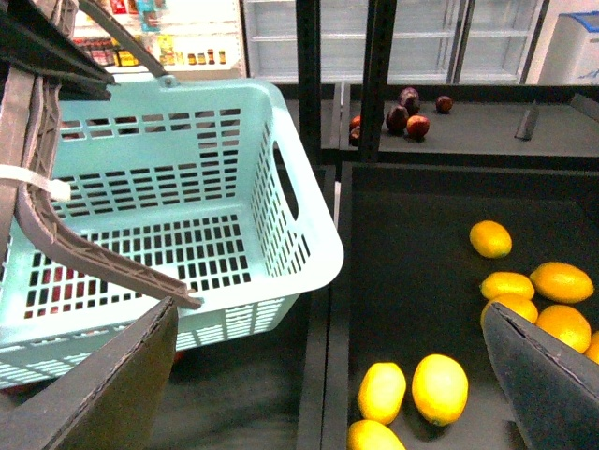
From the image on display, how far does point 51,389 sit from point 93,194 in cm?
52.6

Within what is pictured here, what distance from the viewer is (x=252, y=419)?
1.527ft

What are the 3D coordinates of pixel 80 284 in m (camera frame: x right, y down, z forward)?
(-0.289, 0.073, 0.490)

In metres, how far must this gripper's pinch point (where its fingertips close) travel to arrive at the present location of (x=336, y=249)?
0.240

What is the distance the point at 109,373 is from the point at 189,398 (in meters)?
0.474

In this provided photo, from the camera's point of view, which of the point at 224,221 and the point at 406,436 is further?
the point at 224,221

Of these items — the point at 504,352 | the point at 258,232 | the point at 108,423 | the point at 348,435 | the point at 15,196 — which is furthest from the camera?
the point at 258,232

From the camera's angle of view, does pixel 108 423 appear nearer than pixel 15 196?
Yes

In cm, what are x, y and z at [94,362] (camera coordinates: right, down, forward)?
(-4.1, 2.7, 7.4)

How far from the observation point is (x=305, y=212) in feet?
1.231

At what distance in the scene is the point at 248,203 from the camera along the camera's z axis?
23.85 inches

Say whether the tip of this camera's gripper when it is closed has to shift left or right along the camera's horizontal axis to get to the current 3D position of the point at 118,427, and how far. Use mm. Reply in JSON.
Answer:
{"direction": "left", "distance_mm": 44}

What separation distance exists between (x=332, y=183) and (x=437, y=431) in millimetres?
556

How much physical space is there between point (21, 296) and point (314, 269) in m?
0.408

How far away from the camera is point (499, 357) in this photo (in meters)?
0.096

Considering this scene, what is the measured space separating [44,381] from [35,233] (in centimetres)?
29.6

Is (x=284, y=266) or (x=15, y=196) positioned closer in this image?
(x=15, y=196)

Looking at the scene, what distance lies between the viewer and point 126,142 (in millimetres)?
480

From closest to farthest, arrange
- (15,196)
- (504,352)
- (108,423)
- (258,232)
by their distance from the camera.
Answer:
(108,423) → (504,352) → (15,196) → (258,232)

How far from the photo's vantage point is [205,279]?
51.5 centimetres

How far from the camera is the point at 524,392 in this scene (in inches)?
3.39

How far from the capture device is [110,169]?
500 mm

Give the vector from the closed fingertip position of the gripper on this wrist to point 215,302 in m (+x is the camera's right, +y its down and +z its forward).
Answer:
(-0.072, 0.033, 0.187)

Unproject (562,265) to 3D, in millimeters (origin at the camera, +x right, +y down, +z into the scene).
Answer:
(448, 62, 630)

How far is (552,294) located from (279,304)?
19.56 inches

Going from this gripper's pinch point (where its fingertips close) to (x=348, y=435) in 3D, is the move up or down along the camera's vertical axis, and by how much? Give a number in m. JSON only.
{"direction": "down", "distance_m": 0.215}

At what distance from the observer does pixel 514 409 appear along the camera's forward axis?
89mm
